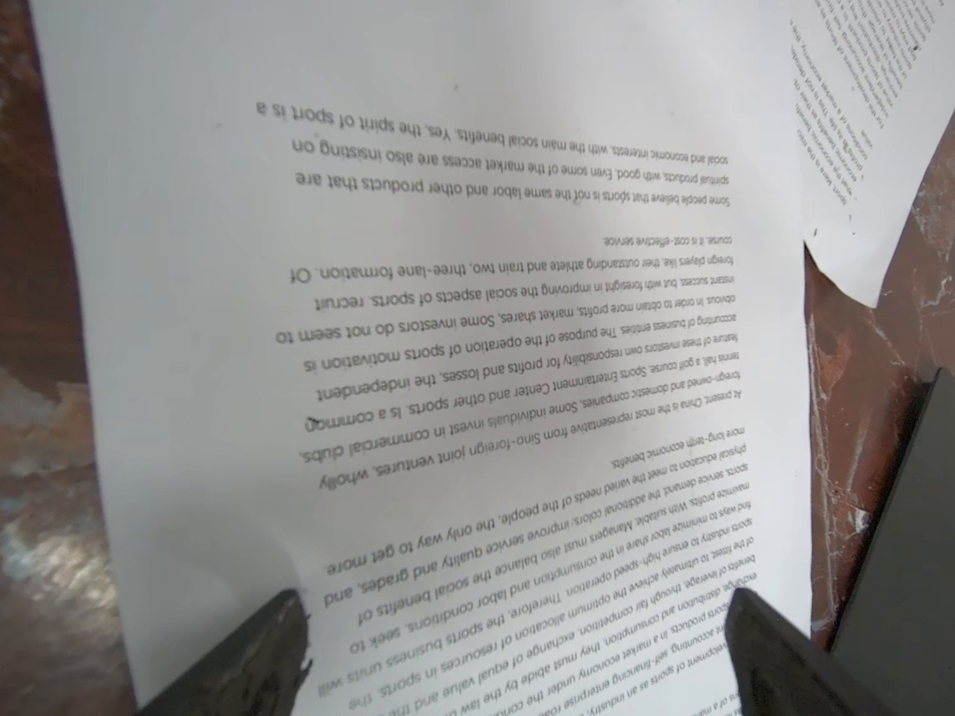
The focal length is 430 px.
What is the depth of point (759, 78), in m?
0.15
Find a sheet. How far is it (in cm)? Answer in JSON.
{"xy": [436, 220], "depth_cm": 10.8}
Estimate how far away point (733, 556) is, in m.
0.15
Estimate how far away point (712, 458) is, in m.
0.15
